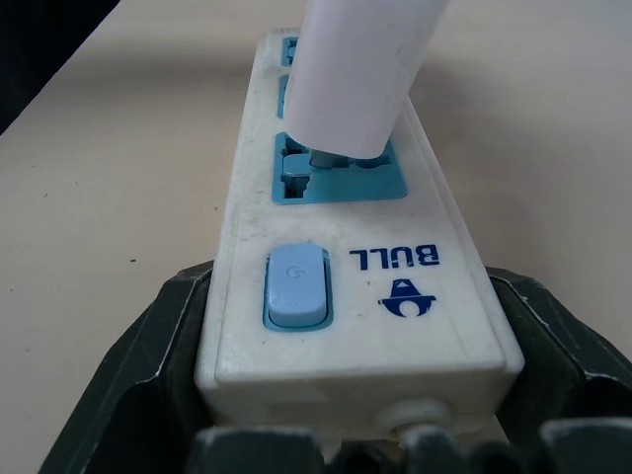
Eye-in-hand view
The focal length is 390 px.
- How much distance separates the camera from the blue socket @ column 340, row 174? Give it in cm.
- 9cm
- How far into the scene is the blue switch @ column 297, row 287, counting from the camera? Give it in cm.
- 7cm
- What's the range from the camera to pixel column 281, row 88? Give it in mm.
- 132mm
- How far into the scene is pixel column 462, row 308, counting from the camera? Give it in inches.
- 3in
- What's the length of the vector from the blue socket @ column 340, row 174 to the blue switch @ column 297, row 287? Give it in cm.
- 3cm
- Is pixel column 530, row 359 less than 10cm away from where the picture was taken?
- yes
